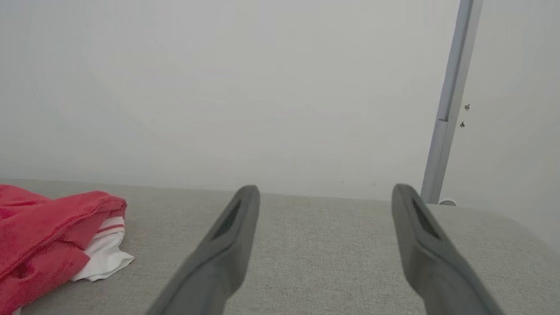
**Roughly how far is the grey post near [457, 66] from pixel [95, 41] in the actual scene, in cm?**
About 68.1 cm, straight-line.

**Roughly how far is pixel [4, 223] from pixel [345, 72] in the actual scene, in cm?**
About 49.8 cm, straight-line.

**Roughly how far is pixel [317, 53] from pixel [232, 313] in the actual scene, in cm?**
About 44.0 cm, straight-line.

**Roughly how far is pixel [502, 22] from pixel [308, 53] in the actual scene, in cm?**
About 39.8 cm, straight-line.

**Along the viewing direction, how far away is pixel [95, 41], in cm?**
59.6 cm from the camera.

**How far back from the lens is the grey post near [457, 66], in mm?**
I'd say 617 mm.

